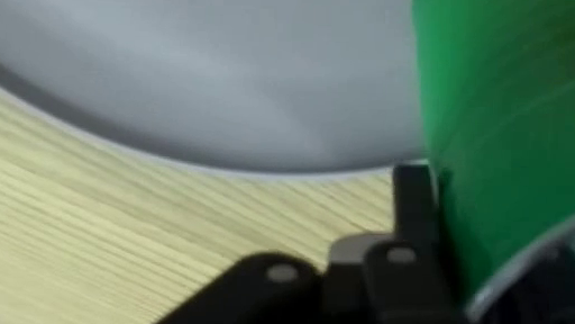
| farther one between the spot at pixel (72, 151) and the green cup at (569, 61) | The spot at pixel (72, 151). |
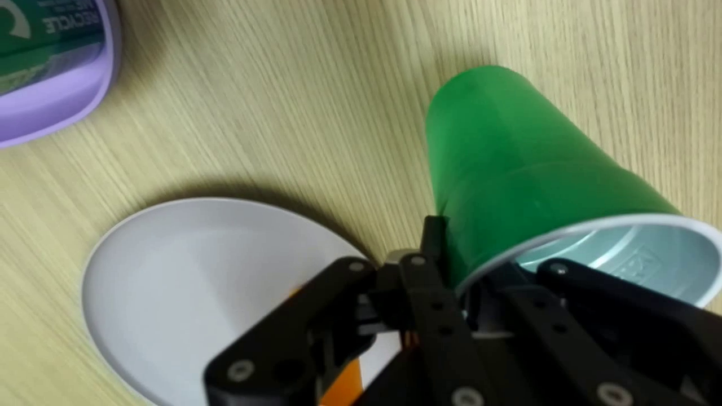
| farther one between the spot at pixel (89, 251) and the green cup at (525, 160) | The spot at pixel (89, 251). |
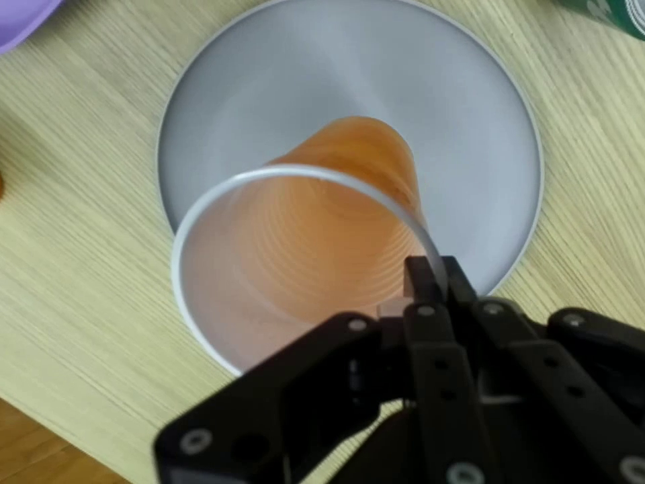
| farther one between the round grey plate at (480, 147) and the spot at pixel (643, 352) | The round grey plate at (480, 147). |
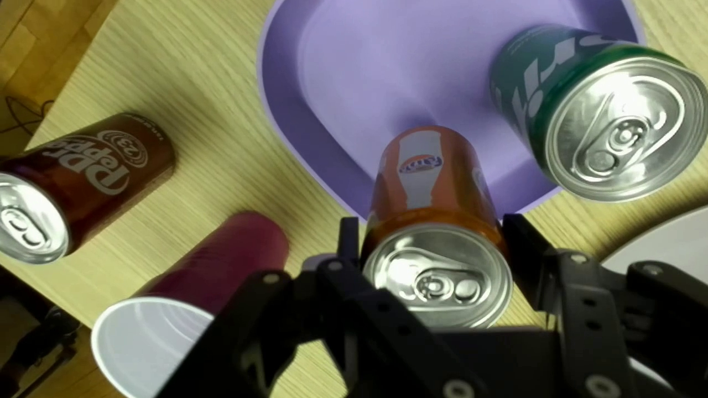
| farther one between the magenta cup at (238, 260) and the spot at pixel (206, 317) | The magenta cup at (238, 260). |
